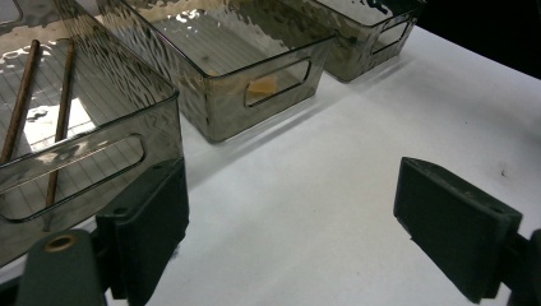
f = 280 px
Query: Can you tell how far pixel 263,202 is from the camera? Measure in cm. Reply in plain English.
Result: Pixel 263,202 is at a depth of 23.0 cm.
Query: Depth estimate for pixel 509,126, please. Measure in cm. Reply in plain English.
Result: The distance from the camera to pixel 509,126 is 34.6 cm.
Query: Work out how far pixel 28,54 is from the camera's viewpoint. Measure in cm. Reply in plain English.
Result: Pixel 28,54 sits 31.2 cm from the camera.
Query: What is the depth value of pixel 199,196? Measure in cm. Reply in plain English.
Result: Looking through the camera, pixel 199,196 is about 22.6 cm away.
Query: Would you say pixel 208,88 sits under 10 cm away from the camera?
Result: No
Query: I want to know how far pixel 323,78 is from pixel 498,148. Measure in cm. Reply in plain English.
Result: The vector from pixel 323,78 to pixel 498,148 has a length of 21.9 cm.
